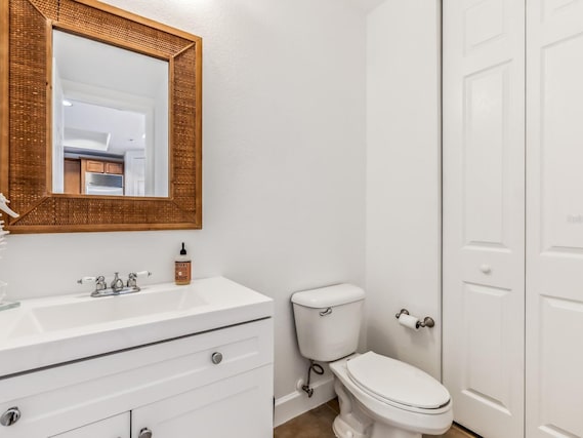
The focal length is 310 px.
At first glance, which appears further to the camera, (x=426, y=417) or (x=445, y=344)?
(x=445, y=344)

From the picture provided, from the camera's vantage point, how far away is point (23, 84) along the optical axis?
3.36ft

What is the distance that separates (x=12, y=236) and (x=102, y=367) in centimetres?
63

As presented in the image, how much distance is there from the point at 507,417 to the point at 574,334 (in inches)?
20.1

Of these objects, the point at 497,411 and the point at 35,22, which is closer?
the point at 35,22

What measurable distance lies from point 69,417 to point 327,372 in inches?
56.9

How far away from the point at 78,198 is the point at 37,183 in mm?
131

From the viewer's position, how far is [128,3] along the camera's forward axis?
1.23 meters

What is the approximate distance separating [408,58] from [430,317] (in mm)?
1476

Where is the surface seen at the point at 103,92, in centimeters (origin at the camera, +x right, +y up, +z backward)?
(-75, 50, -121)

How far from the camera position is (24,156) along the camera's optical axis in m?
1.03

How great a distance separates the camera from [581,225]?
129cm

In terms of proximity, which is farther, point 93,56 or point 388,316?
point 388,316

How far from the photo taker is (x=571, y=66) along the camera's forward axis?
4.32 feet

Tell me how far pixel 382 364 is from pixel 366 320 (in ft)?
1.86

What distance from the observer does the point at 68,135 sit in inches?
44.0

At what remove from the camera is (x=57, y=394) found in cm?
72

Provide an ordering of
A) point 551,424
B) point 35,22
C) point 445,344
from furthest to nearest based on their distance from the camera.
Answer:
1. point 445,344
2. point 551,424
3. point 35,22

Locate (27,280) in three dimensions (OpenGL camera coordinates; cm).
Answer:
(-93, -22, -105)

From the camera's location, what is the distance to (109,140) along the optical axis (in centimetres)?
121

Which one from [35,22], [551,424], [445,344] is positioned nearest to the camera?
[35,22]

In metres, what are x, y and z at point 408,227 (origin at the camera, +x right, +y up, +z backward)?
(0.68, -0.05, -1.85)

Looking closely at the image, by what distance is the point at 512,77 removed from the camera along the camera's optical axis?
4.86 feet
